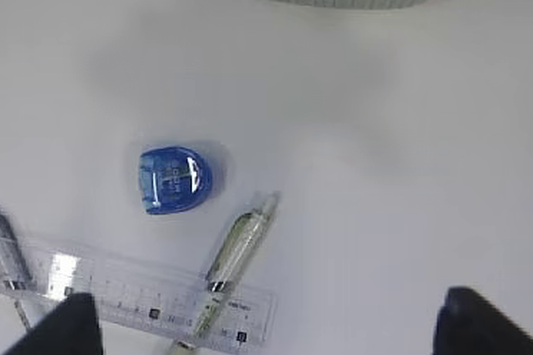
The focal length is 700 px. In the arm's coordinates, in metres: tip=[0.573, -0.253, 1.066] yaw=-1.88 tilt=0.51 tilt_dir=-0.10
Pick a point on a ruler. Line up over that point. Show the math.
Ruler: pixel (125, 295)
Going straight down, the gripper lands at: (309, 240)
Error right in the picture ≈ -0.104 m
Error up in the picture ≈ -0.030 m
Picture right, in the arm's axes = (cos(yaw), sin(yaw)) = (cos(-1.88), sin(-1.88)) = (-0.304, -0.953)
Picture up, in the arm's axes = (-sin(yaw), cos(yaw)) = (0.953, -0.304)
Move = error right × picture right + error up × picture up = -0.104 × (-0.304, -0.953) + (-0.030) × (0.953, -0.304) = (0.003, 0.108) m
Target = tip + move = (0.573, -0.253) + (0.003, 0.108) = (0.576, -0.145) m
Distance to move = √(0.003² + 0.108²) = 0.108 m
Lined up to begin with (within 0.02 m)? 0.108 ≥ 0.02, so no
